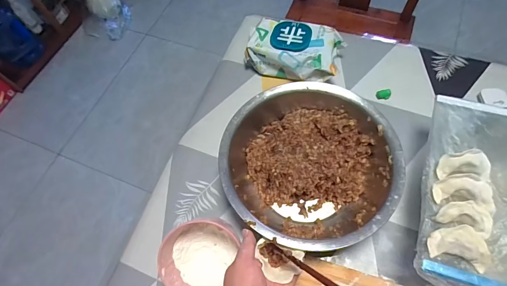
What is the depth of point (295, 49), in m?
0.603
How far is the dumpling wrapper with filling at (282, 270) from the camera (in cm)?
39.4
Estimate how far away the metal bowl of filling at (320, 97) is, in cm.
50.5
